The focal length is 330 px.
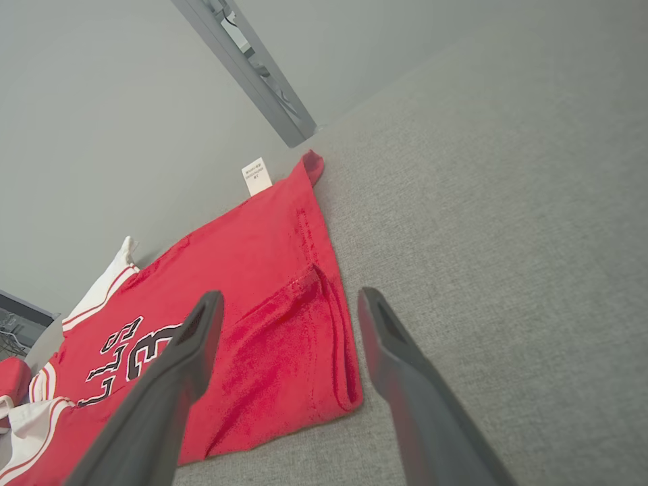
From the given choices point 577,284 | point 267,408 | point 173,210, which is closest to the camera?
point 577,284

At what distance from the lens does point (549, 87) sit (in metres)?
0.248

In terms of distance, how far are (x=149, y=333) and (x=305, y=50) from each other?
0.501 meters

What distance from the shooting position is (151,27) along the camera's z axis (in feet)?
1.635

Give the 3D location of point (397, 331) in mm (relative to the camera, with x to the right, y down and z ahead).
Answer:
(19, 23, 90)

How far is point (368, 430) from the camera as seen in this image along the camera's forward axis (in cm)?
15.7

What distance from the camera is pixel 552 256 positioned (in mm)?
166

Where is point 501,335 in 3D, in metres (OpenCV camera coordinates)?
(0.078, 0.041, 0.156)

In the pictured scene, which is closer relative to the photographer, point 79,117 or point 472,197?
point 472,197

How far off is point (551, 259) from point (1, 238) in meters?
1.098

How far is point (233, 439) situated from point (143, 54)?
603 millimetres

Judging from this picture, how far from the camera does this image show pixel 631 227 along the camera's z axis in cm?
15.7

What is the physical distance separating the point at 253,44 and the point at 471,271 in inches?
20.99

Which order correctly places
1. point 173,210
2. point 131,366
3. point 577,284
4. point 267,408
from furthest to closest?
point 173,210 → point 131,366 → point 267,408 → point 577,284

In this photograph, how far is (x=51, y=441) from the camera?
0.885ft

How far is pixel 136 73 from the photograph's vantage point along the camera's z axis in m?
0.541

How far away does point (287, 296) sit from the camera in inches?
7.96

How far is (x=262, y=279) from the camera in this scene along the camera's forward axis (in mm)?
250

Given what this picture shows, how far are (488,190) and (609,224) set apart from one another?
6.3cm

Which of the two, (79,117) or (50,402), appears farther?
(79,117)

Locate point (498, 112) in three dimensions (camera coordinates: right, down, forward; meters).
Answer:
(0.127, -0.096, 0.257)

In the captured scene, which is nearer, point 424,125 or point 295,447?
point 295,447

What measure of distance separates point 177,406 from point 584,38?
1.180ft
